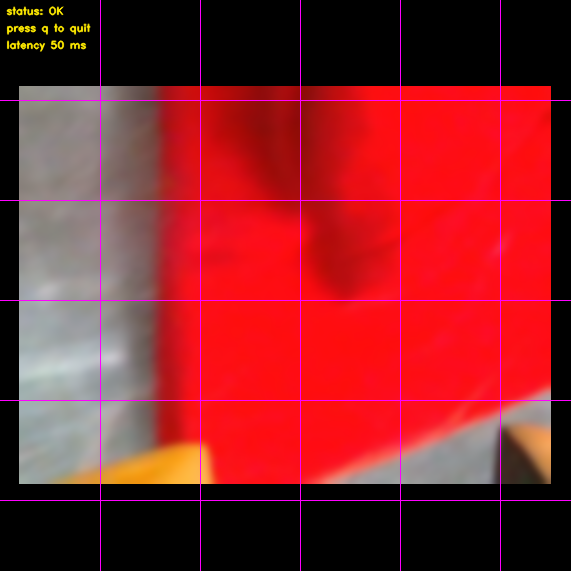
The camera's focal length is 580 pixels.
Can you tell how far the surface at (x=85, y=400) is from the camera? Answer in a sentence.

As far as I can tell, the surface at (x=85, y=400) is 169 mm from the camera.

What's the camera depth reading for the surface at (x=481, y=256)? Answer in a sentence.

The surface at (x=481, y=256) lies at roughly 199 mm from the camera.

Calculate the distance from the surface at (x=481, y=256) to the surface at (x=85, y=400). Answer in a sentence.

The distance of the surface at (x=481, y=256) from the surface at (x=85, y=400) is about 135 mm.

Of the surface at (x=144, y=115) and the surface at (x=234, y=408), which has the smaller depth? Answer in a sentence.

Out of the surface at (x=144, y=115) and the surface at (x=234, y=408), closest to the camera is the surface at (x=144, y=115).

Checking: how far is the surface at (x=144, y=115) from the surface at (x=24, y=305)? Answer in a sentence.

The surface at (x=144, y=115) and the surface at (x=24, y=305) are 56 mm apart.

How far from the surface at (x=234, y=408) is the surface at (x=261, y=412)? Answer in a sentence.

The surface at (x=234, y=408) lies at a distance from the surface at (x=261, y=412) of about 9 mm.

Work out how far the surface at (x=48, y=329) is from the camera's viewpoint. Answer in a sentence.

From the viewpoint of this photo, the surface at (x=48, y=329) is 156 mm away.

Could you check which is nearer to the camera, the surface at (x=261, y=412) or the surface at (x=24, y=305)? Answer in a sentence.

The nearer to the camera, of the surface at (x=261, y=412) and the surface at (x=24, y=305), is the surface at (x=24, y=305).

